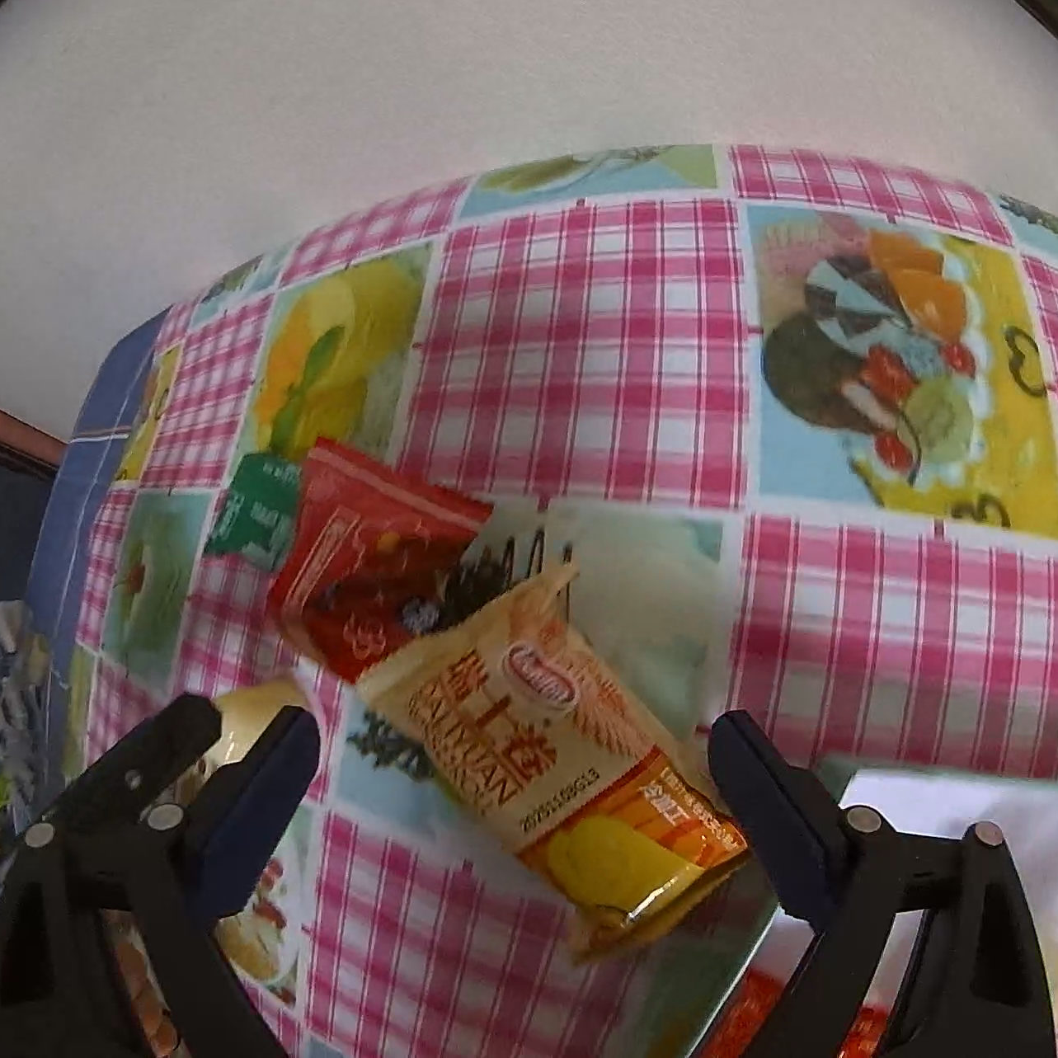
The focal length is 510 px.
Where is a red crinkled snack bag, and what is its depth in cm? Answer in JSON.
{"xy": [378, 538], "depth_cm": 12.3}
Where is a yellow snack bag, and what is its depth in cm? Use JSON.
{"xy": [617, 844], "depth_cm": 9.4}
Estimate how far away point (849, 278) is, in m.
0.12
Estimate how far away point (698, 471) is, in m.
0.14
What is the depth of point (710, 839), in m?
0.09
